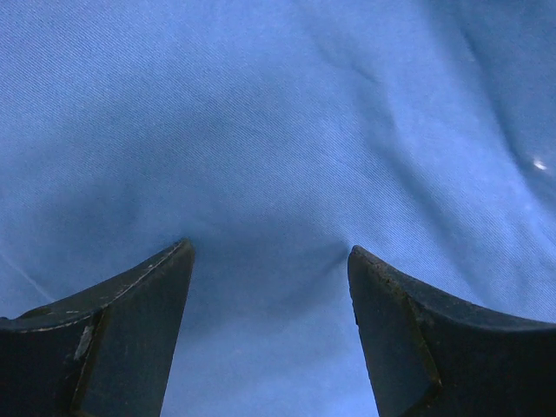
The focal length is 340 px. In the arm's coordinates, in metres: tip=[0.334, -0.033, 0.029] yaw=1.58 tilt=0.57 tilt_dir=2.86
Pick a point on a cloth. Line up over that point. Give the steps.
Cloth: at (282, 134)
Spot straight below the gripper: (267, 253)
Gap right in the picture ≈ 0.005 m
Gap up in the picture ≈ 0.052 m
Picture right, in the arm's axes = (cos(yaw), sin(yaw)) = (cos(1.58), sin(1.58)) = (-0.009, 1.000)
Picture up, in the arm's axes = (-sin(yaw), cos(yaw)) = (-1.000, -0.009)
Move = gap right × picture right + gap up × picture up = 0.005 × (-0.009, 1.000) + 0.052 × (-1.000, -0.009) = (-0.052, 0.005) m
Goal = tip + move = (0.334, -0.033) + (-0.052, 0.005) = (0.282, -0.028) m
Distance to move = √((-0.052)² + 0.005²) = 0.052 m
Lined up to begin with (within 0.02 m)? 0.052 ≥ 0.02, so no
